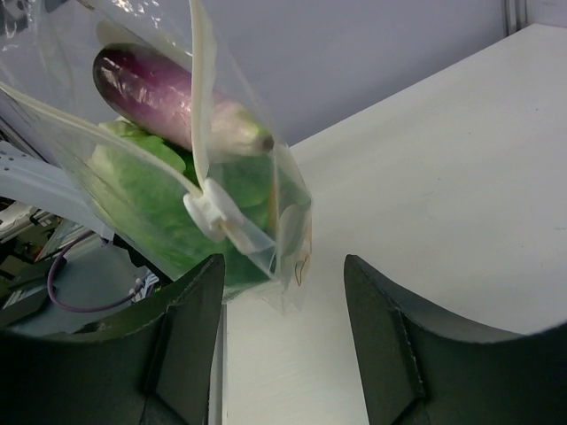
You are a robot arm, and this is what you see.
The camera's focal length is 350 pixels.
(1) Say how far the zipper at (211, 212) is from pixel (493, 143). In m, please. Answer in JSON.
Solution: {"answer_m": 0.473}
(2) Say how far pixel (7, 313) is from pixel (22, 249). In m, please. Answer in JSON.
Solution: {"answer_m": 1.592}
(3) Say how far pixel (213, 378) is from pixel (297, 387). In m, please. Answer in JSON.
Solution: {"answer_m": 0.112}
